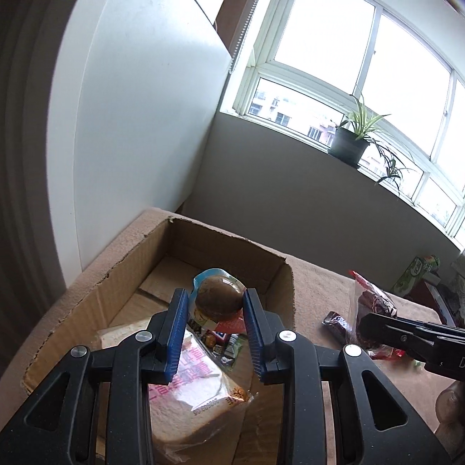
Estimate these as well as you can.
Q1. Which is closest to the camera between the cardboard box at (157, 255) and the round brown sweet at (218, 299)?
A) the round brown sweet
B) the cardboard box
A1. A

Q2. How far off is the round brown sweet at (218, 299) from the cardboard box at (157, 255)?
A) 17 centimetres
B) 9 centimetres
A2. A

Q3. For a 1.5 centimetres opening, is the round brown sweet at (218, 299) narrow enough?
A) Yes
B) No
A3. B

